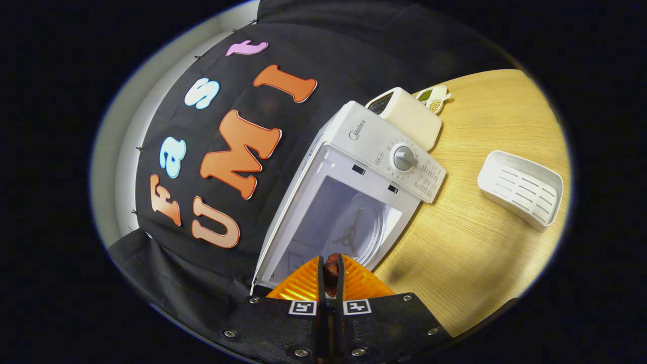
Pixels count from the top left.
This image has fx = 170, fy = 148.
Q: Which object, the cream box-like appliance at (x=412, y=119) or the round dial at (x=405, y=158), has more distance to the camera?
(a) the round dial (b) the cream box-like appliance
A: b
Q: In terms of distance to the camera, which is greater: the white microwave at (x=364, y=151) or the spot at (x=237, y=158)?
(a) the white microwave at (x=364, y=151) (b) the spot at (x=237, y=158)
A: b
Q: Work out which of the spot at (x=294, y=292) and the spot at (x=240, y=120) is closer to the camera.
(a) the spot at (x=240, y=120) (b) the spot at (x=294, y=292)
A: b
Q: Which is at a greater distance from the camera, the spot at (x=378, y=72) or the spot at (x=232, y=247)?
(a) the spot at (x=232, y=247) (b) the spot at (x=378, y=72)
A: a
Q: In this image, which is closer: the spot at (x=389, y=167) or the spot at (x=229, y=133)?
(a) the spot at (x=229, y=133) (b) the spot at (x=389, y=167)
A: b
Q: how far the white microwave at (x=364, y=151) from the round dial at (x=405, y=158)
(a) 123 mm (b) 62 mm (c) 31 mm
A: b
